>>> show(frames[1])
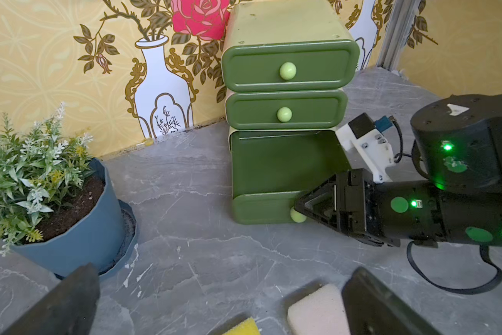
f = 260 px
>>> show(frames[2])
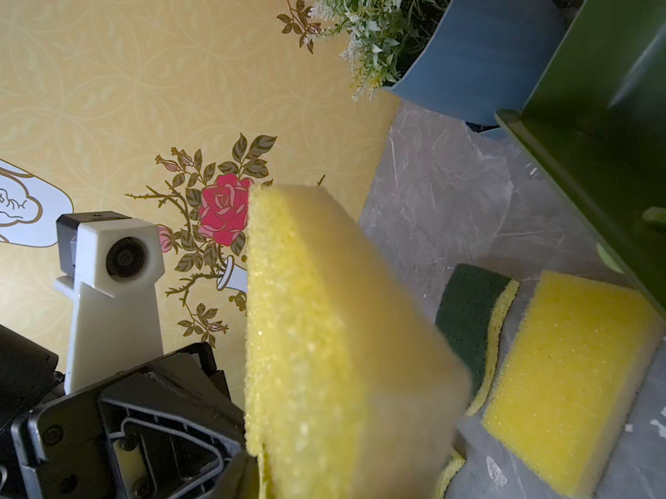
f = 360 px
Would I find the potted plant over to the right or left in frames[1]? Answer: left
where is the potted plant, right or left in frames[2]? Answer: right
